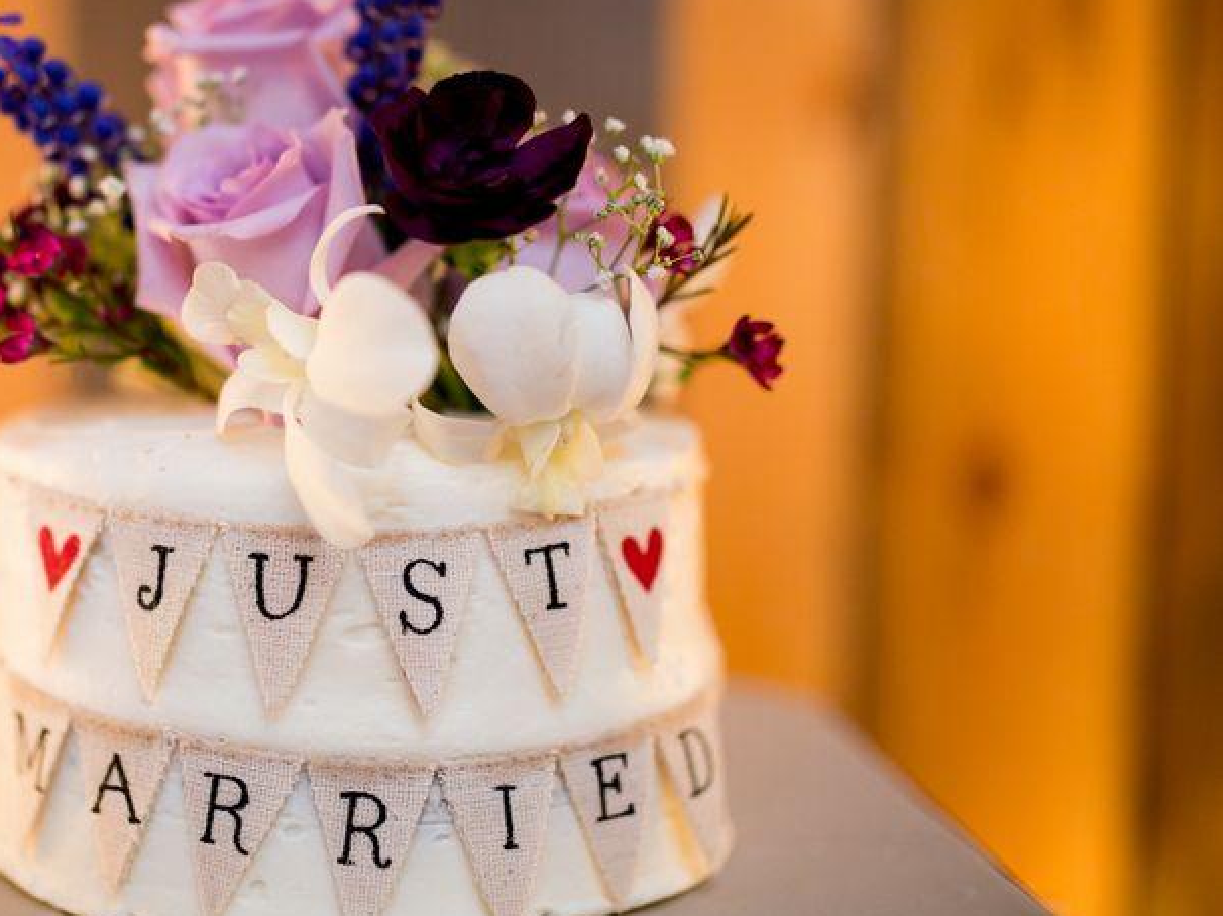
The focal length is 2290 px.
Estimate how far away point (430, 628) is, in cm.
46.7
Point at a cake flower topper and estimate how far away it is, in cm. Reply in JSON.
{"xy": [352, 235], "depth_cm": 48.7}
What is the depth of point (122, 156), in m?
0.539
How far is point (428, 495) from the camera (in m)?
0.469
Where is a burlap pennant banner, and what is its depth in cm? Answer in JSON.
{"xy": [364, 802], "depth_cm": 47.1}
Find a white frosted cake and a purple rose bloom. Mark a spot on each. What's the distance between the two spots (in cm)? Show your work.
White frosted cake: pixel (342, 481), depth: about 45.2 cm
Purple rose bloom: pixel (249, 208), depth: about 48.8 cm
Difference across the image: about 6.0 cm
Depth difference = 48.8 - 45.2 = 3.6 cm
Straight-line distance = sqrt(difference across the image^2 + depth difference^2) = sqrt(6.0^2 + 3.6^2) = 7.0 cm
